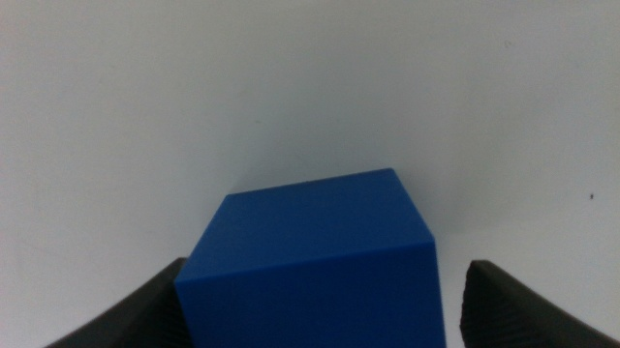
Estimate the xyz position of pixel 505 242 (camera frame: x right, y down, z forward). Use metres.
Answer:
(0.065, 0.023, 0.147)

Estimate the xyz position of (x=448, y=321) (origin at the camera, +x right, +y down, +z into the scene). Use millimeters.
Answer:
(50, 53, 158)

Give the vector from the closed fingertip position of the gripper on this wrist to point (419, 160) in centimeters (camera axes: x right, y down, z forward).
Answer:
(2.8, -3.5, 2.1)

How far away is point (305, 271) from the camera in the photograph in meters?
0.090

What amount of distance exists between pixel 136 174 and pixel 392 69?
8.8cm

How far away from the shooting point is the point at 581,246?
0.482 feet

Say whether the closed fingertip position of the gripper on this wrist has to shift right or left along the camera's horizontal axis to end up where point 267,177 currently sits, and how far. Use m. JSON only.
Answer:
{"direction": "left", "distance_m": 0.020}

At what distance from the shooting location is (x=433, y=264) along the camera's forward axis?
3.78 inches

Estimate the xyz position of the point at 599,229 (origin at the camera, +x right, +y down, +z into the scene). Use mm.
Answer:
(95, 19, 145)

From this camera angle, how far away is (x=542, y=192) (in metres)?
0.141

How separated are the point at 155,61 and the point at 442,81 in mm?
86

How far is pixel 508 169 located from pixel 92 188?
5.29 inches

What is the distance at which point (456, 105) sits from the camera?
0.134m

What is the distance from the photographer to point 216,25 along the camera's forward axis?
0.422 feet

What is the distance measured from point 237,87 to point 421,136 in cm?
5.9

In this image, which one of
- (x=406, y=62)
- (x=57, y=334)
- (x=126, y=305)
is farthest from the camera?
(x=57, y=334)

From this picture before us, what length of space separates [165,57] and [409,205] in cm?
8.3

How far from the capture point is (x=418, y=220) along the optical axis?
0.105 m

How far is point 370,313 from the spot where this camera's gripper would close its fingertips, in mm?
25

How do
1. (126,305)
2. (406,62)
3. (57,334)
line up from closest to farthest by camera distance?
(126,305) < (406,62) < (57,334)

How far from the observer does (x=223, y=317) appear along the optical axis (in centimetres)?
9.3

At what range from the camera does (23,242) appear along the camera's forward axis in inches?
5.98

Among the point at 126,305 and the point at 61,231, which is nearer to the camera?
the point at 126,305

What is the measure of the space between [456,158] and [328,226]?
5.6 cm

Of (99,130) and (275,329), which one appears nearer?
(275,329)

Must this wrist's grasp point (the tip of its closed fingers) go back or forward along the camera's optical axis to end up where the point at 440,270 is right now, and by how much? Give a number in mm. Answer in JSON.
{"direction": "forward", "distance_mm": 33}

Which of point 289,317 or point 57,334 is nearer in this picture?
point 289,317
